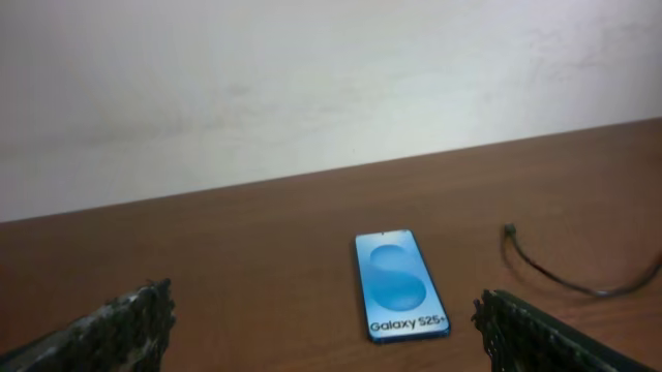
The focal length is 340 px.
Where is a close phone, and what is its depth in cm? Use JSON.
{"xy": [405, 313], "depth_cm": 32.1}
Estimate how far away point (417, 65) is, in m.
0.590
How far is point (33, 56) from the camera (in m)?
0.503
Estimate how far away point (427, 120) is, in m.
0.637
